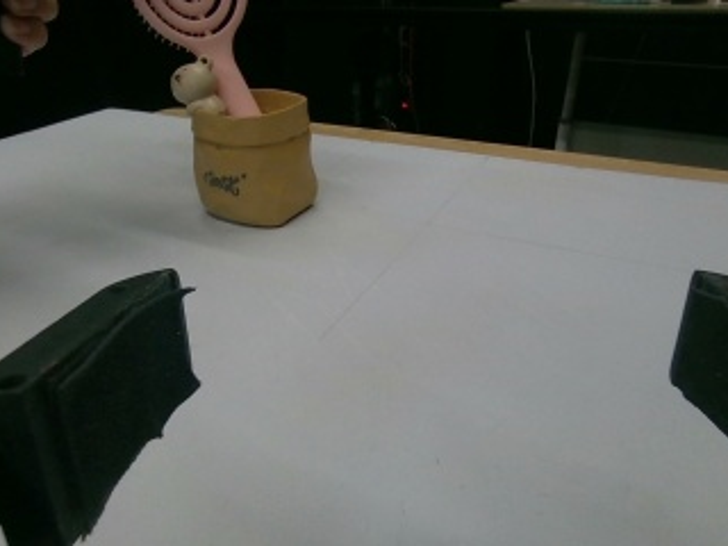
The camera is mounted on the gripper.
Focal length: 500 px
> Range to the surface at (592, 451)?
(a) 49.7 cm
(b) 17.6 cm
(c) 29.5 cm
b
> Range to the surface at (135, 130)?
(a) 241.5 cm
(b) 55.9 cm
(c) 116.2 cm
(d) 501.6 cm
b
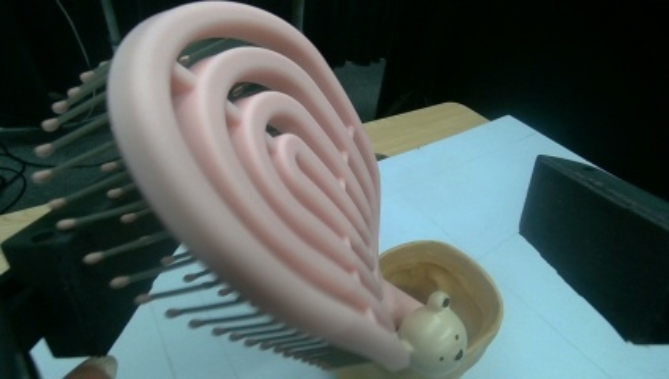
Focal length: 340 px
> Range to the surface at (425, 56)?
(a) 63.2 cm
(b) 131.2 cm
b
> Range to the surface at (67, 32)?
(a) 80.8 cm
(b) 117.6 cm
b
